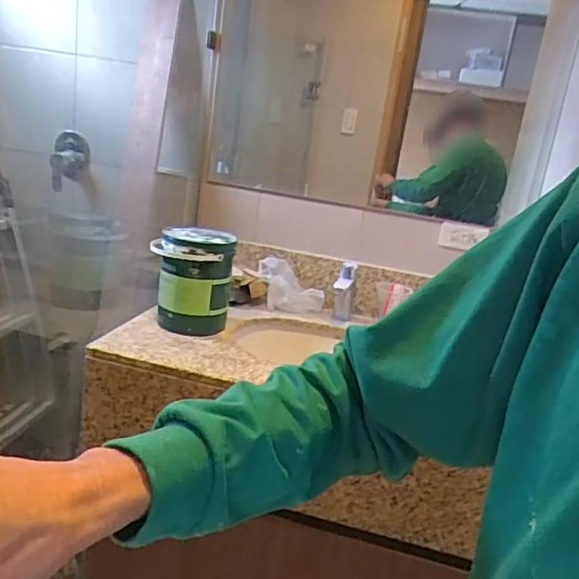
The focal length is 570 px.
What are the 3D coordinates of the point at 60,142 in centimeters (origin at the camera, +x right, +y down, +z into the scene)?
(-75.4, -48.5, 188.3)

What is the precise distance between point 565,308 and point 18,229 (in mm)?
1794

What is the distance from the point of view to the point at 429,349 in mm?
371

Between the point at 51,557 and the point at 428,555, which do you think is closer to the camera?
the point at 51,557

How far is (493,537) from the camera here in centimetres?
33.1

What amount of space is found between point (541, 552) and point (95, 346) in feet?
3.677

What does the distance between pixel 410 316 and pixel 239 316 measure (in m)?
1.184

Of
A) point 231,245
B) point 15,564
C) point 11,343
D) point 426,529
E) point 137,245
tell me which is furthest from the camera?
point 137,245

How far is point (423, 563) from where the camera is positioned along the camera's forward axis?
118.7cm

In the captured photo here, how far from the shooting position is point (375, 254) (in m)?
1.651

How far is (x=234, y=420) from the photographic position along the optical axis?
367 mm

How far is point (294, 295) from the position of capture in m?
1.678

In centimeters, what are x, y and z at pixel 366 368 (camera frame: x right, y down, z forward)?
(5.2, 5.4, 39.1)

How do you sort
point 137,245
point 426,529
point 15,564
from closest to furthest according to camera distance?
1. point 15,564
2. point 426,529
3. point 137,245

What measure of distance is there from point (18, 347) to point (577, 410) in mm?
1737

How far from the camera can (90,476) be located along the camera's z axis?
0.308 meters

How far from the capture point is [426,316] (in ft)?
1.259

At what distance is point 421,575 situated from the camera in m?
1.206

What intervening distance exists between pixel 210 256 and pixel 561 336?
111.0 centimetres

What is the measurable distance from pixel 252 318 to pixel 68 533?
1281 mm

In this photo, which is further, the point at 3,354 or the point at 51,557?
the point at 3,354

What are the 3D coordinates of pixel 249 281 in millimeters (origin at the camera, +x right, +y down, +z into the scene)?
(-115, -23, 1652)

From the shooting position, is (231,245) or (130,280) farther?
(130,280)
